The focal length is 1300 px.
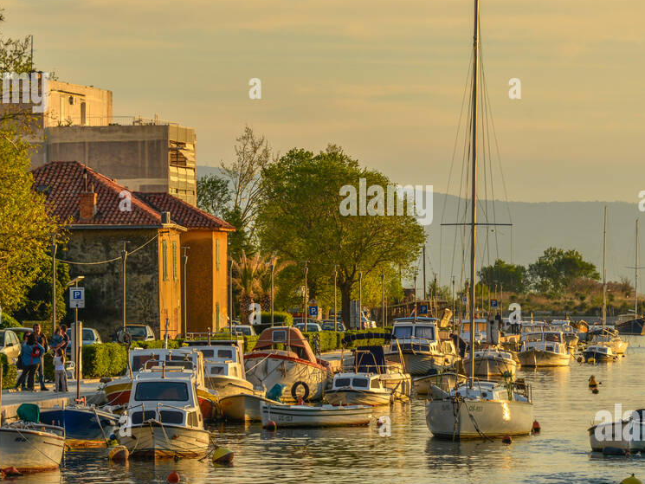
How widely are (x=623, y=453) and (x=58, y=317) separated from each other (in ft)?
119

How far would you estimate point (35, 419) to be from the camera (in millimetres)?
36973

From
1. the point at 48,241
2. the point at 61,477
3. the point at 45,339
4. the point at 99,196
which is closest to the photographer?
the point at 61,477

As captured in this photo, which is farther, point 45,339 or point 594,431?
point 45,339

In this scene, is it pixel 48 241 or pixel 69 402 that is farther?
pixel 48 241

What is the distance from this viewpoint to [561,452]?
4325 cm

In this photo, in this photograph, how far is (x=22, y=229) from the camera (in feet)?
186

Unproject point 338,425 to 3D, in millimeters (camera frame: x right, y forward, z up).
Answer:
(602, 49749, -7041)

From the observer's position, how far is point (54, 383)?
52.5m

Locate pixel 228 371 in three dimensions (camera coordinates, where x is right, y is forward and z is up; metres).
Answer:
(-3.63, 50.71, -5.06)

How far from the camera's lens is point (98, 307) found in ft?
244

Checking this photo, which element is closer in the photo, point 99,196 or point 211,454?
point 211,454

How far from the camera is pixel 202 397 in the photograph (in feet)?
156

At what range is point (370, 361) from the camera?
65648mm

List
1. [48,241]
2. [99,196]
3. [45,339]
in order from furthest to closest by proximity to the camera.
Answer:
[99,196] > [48,241] > [45,339]

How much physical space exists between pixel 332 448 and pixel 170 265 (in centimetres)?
3597

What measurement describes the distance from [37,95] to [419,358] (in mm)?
25673

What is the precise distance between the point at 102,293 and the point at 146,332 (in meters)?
5.66

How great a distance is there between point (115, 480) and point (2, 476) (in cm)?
293

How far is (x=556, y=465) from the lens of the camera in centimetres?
3991

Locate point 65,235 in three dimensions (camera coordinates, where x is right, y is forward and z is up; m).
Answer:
(-12.97, 66.22, 0.31)

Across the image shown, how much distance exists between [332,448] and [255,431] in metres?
5.47

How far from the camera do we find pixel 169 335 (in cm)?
7666
